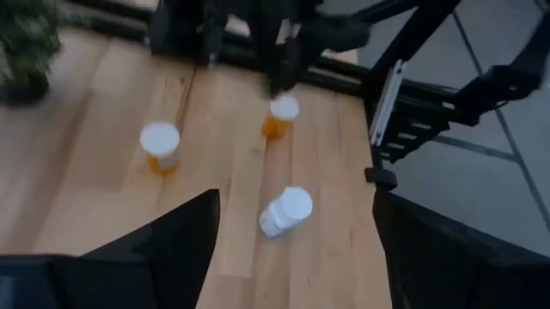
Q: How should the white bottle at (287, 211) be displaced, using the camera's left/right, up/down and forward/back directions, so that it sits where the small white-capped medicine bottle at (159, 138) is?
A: 15.3 cm to the left / 8.4 cm up / 1.6 cm forward
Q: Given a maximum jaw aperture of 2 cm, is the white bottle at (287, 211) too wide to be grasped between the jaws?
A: Yes
